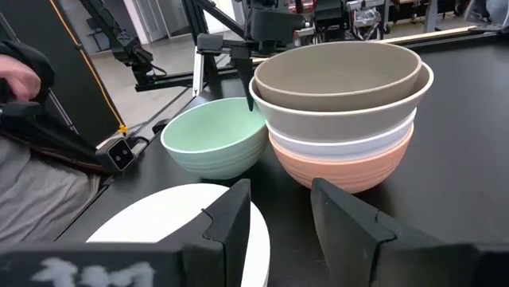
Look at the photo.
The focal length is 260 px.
tool tip to the beige-grey bowl at (316, 127), distance please
Options: 6.1cm | 12.9cm | 4.2cm | 8.9cm
Answer: 8.9cm
Tell me the gap between the fingertips and the white bowl at (355, 150).
Options: 15.0cm | 10.4cm
Answer: 10.4cm
